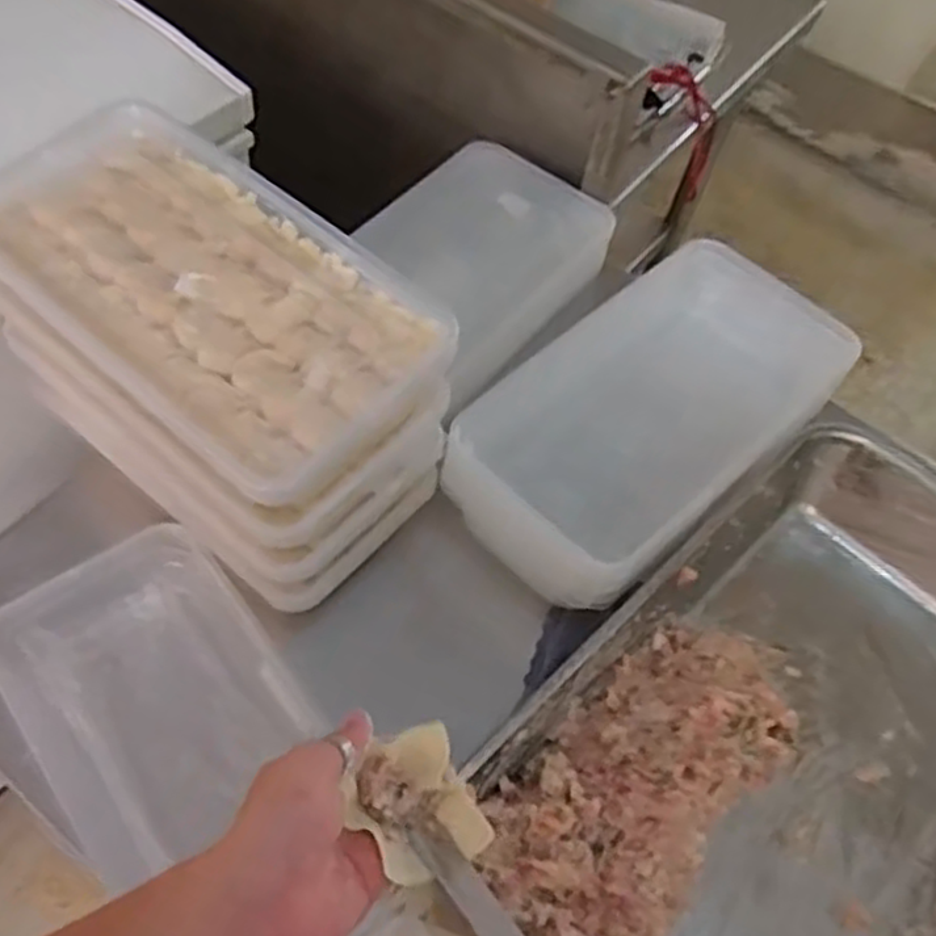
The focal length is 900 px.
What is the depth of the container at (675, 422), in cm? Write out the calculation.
Opposite edges: (490, 552), (781, 281)
Real span ≈ 31.4 cm
Span in pixels = √((781 − 490)² + (552 − 281)²) = 398 px
Depth = focal length × real span ÷ span in pixels = 900 × 31.4 ÷ 398 = 71.0 cm
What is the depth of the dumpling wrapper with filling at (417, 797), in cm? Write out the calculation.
Opposite edges: (365, 746), (430, 882)
Real span ≈ 8.4 cm
Span in pixels = √((430 − 365)² + (882 − 746)²) = 151 px
Depth = focal length × real span ÷ span in pixels = 900 × 8.4 ÷ 151 = 50.1 cm
